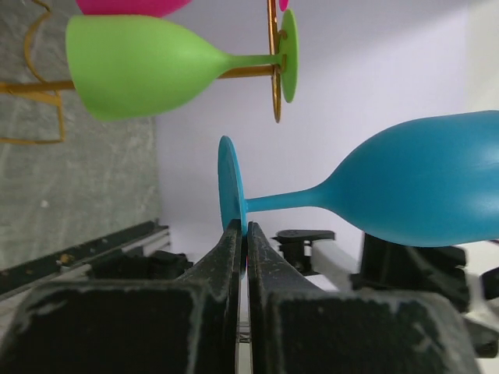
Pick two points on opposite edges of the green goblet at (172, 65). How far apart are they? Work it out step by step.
True span ≈ 16.9 cm
Endpoints: (69, 68), (297, 62)
Span in pixels = sqrt((297 - 69)^2 + (68 - 62)^2) = 228 px
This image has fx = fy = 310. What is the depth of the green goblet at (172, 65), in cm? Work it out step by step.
Distance from the camera = focal length * true span / span in pixels = 310 * 16.9 / 228 = 23.0 cm
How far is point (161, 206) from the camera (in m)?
0.861
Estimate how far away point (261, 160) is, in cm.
86.7
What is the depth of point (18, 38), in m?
0.391
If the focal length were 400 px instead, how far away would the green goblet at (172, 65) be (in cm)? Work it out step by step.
Distance from the camera = focal length * true span / span in pixels = 400 * 16.9 / 228 = 29.6 cm
